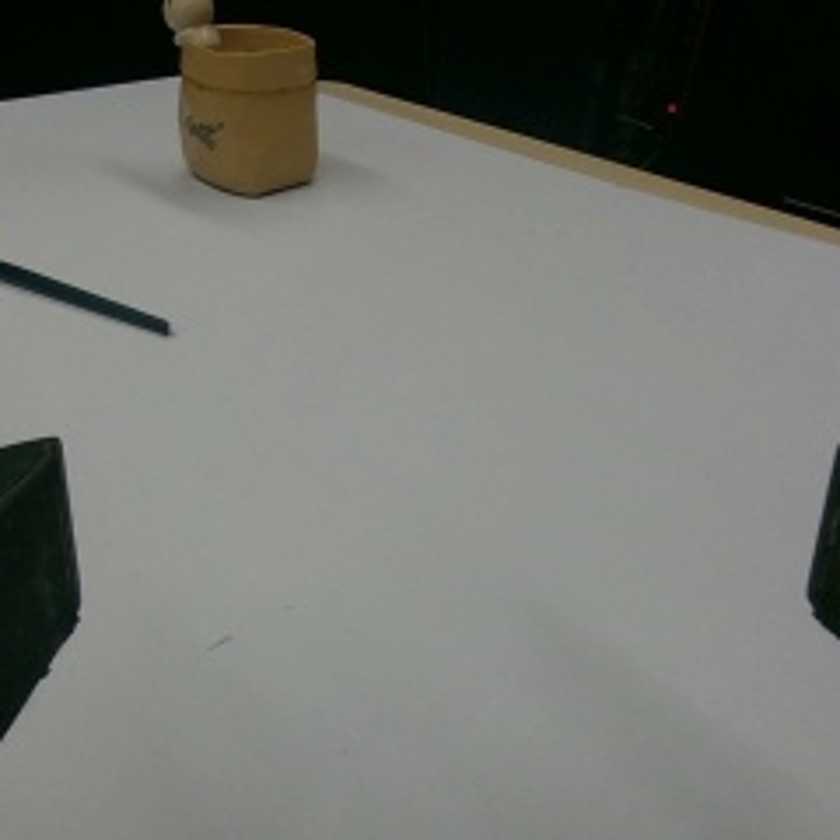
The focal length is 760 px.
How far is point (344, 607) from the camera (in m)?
0.196
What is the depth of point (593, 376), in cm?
29.0
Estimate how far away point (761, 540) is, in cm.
21.9
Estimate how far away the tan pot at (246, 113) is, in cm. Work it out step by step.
True size: about 7.3 cm
Edge pixels: (180, 110), (313, 110)
Size in the image = 313 - 180 = 133 px
Depth = focal length * true size / size in the image = 760 * 7.3 / 133 = 41.7 cm
